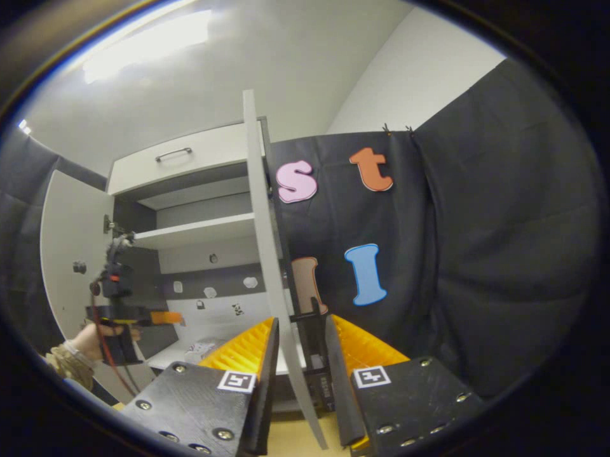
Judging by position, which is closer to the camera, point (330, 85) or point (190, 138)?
point (190, 138)

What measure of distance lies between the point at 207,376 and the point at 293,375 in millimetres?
145

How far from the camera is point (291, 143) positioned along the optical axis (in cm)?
97.8

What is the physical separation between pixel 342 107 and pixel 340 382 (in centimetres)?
247.7

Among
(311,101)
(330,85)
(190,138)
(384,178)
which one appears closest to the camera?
(190,138)

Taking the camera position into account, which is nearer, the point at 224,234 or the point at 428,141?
the point at 224,234

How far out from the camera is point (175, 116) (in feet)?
4.78

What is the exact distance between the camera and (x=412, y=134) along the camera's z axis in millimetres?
953

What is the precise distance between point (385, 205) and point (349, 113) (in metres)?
1.49

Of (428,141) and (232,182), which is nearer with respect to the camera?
(232,182)

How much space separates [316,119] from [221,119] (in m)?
1.11

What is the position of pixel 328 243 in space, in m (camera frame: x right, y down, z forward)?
(0.097, 0.070, 0.839)

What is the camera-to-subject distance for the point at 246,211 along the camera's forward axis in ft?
2.32

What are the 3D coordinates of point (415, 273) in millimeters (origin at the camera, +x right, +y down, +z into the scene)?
(483, 220, 772)

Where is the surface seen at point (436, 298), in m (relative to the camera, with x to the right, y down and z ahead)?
(0.624, 0.368, 0.761)

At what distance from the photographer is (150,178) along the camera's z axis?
42.6 centimetres

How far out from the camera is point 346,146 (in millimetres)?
969

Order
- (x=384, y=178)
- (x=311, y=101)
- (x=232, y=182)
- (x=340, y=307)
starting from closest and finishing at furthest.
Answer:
(x=232, y=182), (x=340, y=307), (x=384, y=178), (x=311, y=101)

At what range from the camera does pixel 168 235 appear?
465 mm

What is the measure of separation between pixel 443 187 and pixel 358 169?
42.8 centimetres

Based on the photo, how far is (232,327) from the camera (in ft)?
2.05

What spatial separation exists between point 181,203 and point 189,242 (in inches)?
7.22

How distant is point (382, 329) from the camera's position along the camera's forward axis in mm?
744
